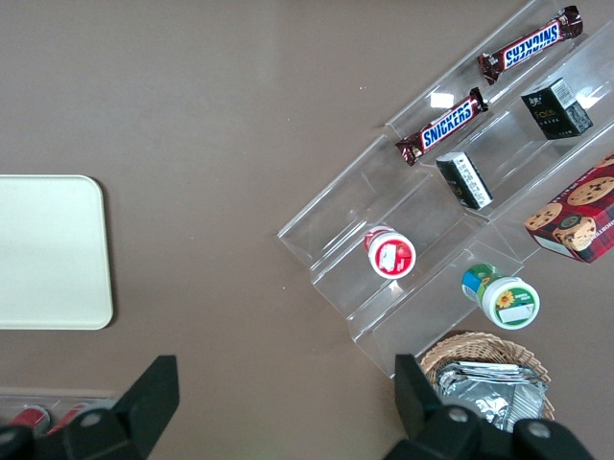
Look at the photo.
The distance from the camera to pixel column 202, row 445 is 68.1 centimeters.
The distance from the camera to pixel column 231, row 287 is 63.5 centimeters.
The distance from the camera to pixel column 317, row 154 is 59.9 centimeters.
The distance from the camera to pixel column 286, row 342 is 64.9 centimeters.
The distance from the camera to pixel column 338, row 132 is 59.3 centimeters.
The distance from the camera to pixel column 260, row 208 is 61.3 centimeters.
